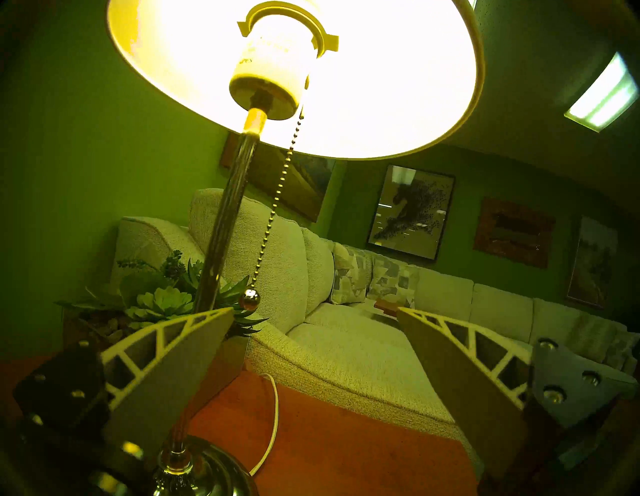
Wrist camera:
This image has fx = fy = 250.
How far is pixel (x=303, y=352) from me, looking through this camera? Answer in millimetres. It's about 477 millimetres away.
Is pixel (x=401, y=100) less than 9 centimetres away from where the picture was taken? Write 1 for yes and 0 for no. 0
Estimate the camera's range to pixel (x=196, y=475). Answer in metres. Depth: 0.147 metres.
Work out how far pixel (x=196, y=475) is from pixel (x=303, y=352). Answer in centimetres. Looks like 33.9 centimetres.
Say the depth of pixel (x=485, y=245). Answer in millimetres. Roughly 2481 millimetres from the viewpoint.
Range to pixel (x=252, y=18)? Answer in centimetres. About 13.0 centimetres.
